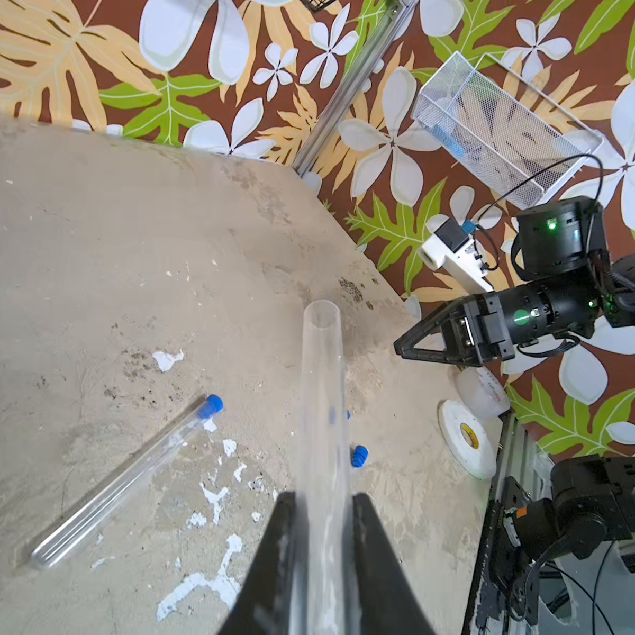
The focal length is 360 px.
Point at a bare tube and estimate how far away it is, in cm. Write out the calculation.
Pixel: (322, 495)
Edges: (300, 467), (349, 468)
Span in pixels = √((349 - 300)² + (468 - 467)²) = 49 px
Real span ≈ 1.2 cm
Depth = focal length · real span / span in pixels = 360 · 1.2 / 49 = 8.8 cm
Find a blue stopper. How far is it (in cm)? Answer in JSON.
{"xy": [213, 404], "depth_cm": 32.5}
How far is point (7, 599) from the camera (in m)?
0.194
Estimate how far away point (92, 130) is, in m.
0.507
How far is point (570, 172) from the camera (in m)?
0.579
